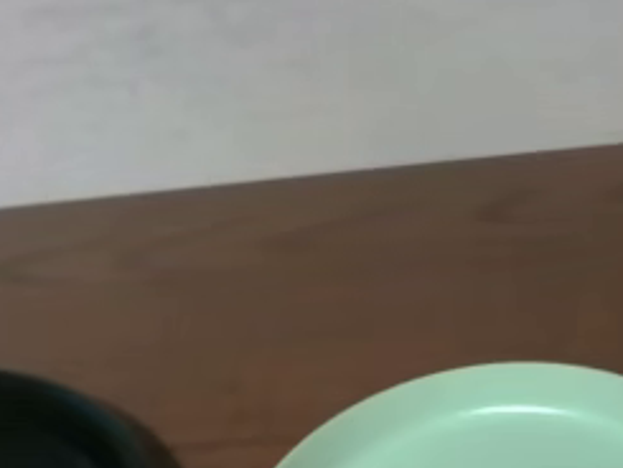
**How far into the scene is the spot at pixel x=207, y=237, counting from the camera?**
23 inches.

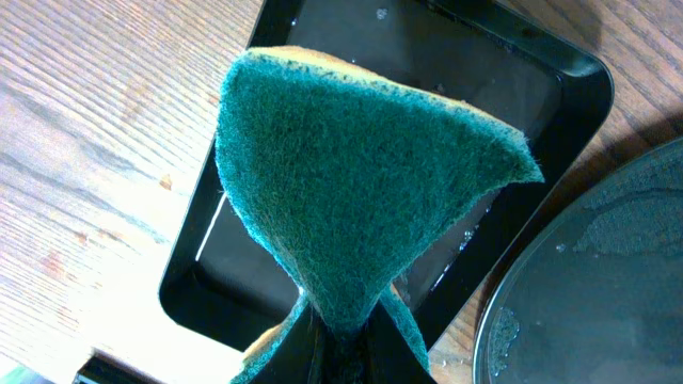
**How far into the scene is the spot at pixel x=318, y=339, counting from the camera?**
3 inches.

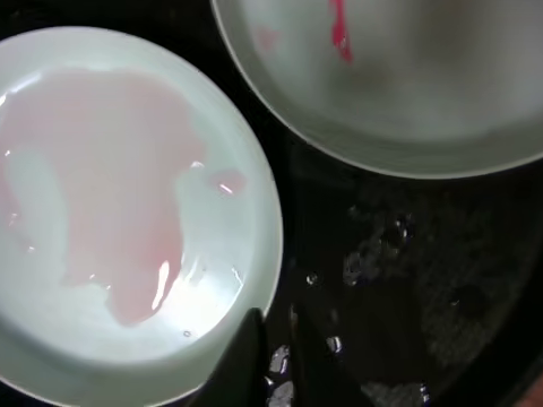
**How far into the scene is the spot at pixel x=397, y=61, counting from the camera?**
6 inches.

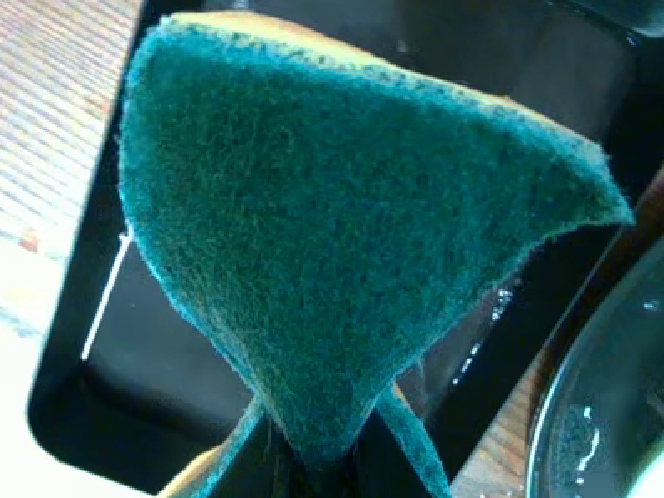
**How far into the scene is the spot at pixel x=69, y=169, counting from the camera?**
10 inches.

